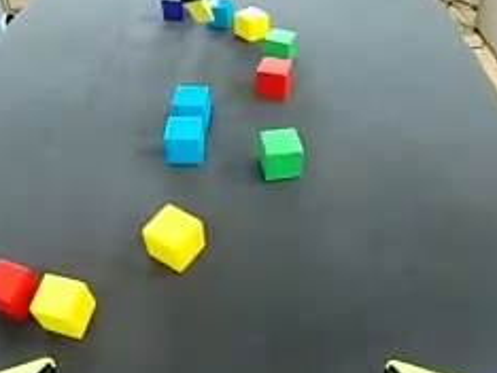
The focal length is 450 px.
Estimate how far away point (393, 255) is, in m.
0.31
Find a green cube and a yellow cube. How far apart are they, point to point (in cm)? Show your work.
Green cube: at (279, 147), depth ≈ 35.5 cm
Yellow cube: at (177, 236), depth ≈ 30.5 cm
Difference in the image plane ≈ 10.3 cm
Depth difference = 35.5 - 30.5 = 5.0 cm
Total distance = √(difference in the image plane² + depth difference²) = √(10.3² + 5.0²) = 11.4 cm
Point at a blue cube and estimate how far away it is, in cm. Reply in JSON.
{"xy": [185, 136], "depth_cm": 37.0}
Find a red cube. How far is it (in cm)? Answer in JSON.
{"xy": [11, 285], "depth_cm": 28.5}
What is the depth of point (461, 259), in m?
0.31
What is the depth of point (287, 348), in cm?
27.4
